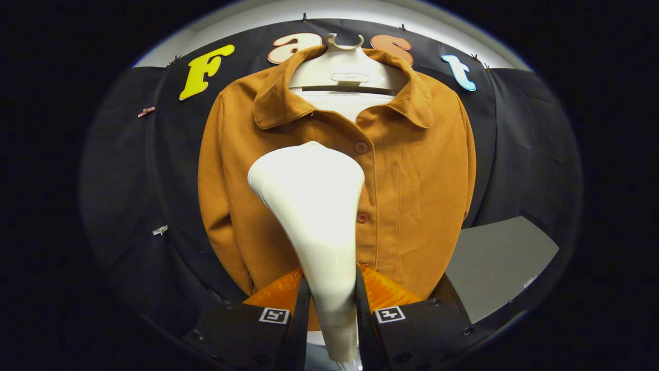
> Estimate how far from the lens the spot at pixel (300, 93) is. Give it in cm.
Roughly 18.4 cm.
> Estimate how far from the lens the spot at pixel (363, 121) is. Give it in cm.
Roughly 18.0 cm.
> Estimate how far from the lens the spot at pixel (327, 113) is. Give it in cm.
Roughly 17.1 cm.
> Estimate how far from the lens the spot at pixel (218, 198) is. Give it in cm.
Roughly 20.3 cm.
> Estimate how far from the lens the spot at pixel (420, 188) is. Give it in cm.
Roughly 19.7 cm.
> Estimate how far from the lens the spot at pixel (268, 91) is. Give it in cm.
Roughly 17.3 cm.
